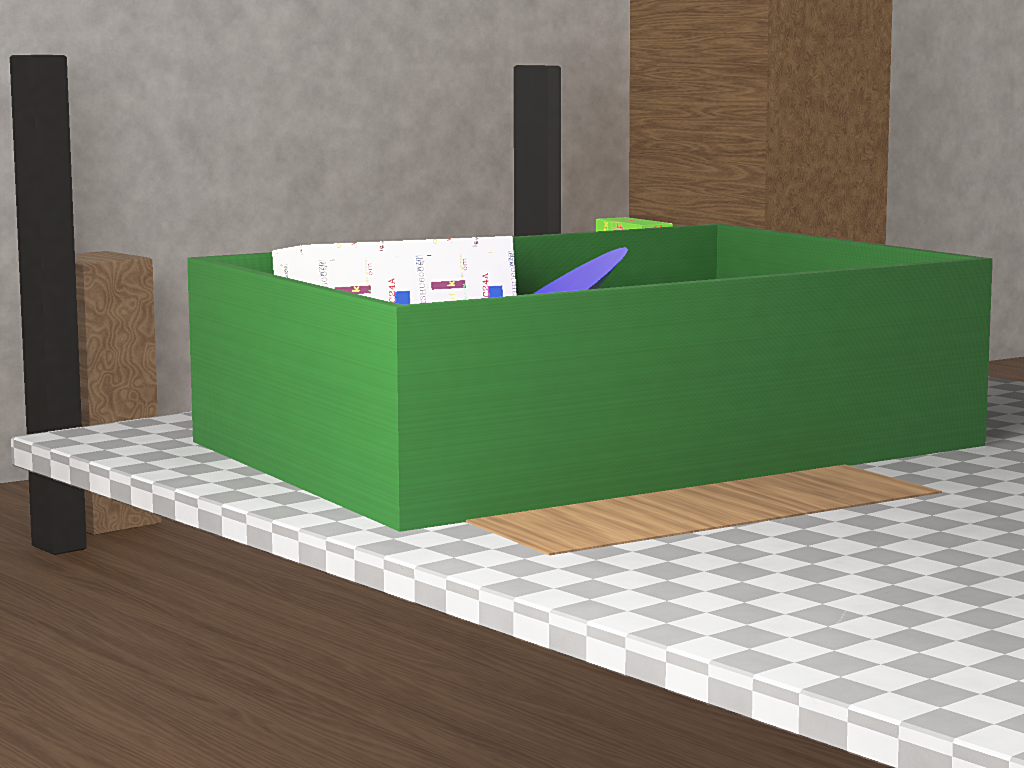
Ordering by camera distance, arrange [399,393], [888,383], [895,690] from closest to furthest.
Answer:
[895,690], [399,393], [888,383]

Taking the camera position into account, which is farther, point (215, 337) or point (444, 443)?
point (215, 337)

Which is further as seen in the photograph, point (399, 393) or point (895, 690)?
point (399, 393)

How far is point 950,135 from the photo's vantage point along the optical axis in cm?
603.6

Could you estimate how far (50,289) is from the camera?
152.66 inches

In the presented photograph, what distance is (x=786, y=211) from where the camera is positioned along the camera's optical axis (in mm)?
4744

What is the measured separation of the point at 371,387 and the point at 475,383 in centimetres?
7.9

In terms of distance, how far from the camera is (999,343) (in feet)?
20.583

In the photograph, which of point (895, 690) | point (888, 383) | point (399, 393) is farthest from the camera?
point (888, 383)

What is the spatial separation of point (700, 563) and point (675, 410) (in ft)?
0.776

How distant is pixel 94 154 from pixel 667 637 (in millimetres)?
3584

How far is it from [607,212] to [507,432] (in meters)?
3.888

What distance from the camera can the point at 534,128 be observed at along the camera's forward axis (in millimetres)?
4094

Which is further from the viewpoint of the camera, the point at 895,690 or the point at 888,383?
the point at 888,383

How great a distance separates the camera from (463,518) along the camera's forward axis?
5.066 ft

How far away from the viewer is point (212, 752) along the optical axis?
2.871 m

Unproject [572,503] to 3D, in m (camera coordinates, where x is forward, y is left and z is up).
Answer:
(1.595, -0.048, -0.094)

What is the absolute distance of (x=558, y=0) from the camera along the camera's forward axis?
17.134 ft

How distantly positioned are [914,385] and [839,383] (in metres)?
0.086

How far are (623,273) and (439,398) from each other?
0.584m

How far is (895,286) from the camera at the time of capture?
174.0 cm

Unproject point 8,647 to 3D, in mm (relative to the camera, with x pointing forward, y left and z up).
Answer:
(3366, 839, -439)

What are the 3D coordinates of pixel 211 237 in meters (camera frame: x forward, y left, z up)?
(4.793, 0.713, 0.348)
